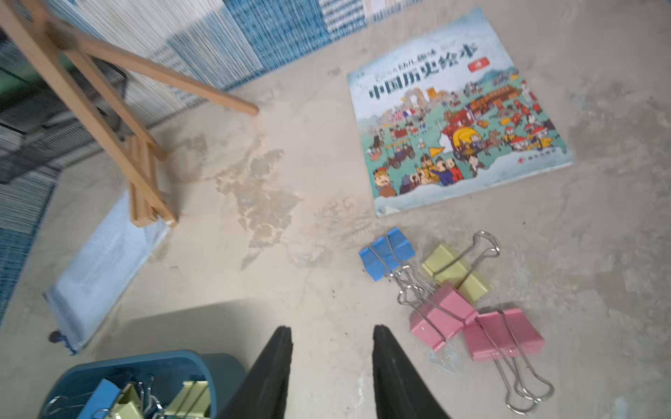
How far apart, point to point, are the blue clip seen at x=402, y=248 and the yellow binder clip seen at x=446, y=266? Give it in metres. ~0.042 m.
